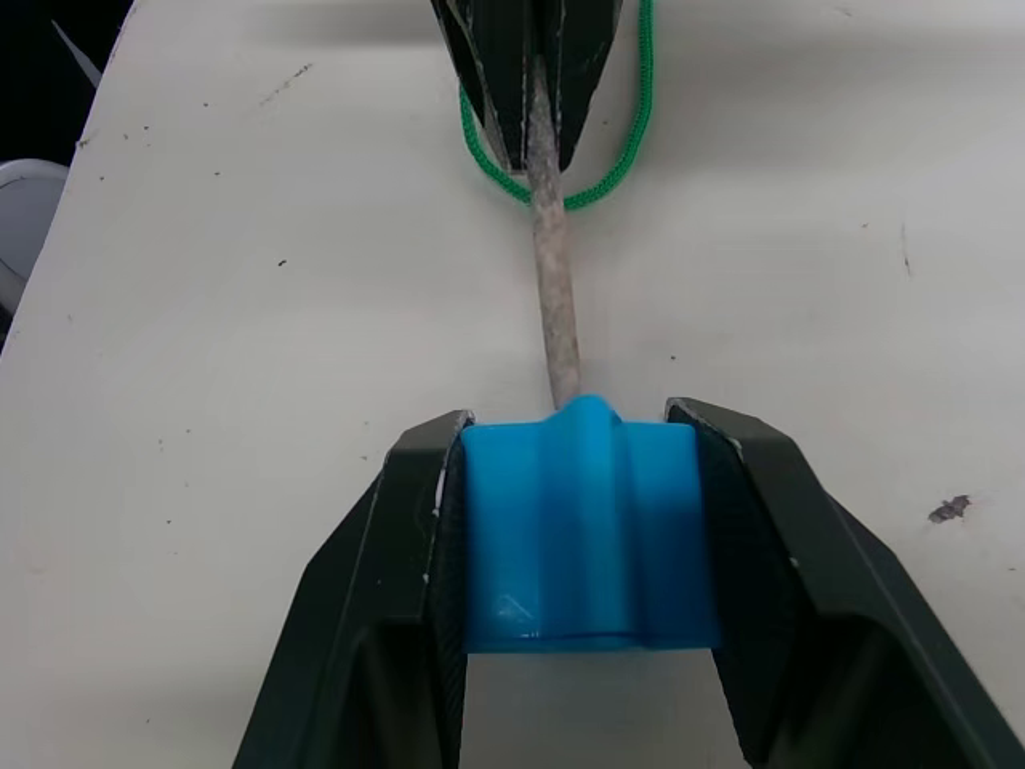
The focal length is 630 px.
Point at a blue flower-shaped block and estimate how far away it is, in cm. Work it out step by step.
Pixel: (583, 529)
Opposite edges: (586, 396), (592, 651)
Size in pixels = √((592 - 586)² + (651 - 396)²) = 255 px
True size ≈ 3.0 cm
Distance from the camera = focal length × true size / size in pixels = 630 × 3.0 / 255 = 7.4 cm
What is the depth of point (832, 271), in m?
0.11
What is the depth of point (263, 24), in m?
0.15
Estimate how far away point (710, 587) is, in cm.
7.5
